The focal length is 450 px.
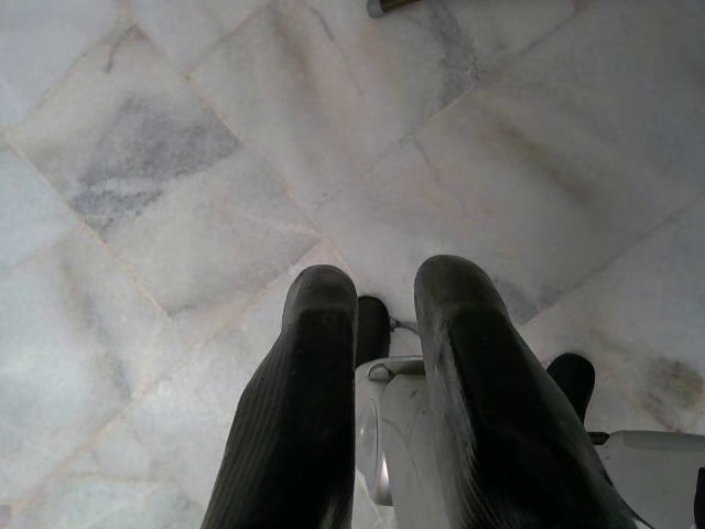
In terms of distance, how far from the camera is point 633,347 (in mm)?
648

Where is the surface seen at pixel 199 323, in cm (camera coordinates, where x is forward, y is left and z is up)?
(65.4, 23.0, -8.7)

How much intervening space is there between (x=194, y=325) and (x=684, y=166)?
748 mm

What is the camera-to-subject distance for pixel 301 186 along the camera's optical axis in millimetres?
651

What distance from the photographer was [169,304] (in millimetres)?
654

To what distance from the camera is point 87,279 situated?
25.77 inches

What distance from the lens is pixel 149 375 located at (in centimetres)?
65.6

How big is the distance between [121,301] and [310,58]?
17.63 inches

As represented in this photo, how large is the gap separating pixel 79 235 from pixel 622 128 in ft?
2.64

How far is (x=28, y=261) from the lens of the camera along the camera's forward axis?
0.65 metres

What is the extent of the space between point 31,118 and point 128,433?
48.1cm

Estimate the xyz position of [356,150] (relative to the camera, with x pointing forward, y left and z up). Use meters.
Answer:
(0.650, 0.002, 0.164)

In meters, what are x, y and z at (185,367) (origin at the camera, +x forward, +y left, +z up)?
(0.655, 0.252, -0.152)

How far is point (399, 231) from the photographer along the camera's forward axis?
650 millimetres

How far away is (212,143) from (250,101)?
0.08 m

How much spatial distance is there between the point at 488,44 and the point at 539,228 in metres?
0.28

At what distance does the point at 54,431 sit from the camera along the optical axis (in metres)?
0.66

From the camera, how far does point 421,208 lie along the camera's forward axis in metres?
0.65
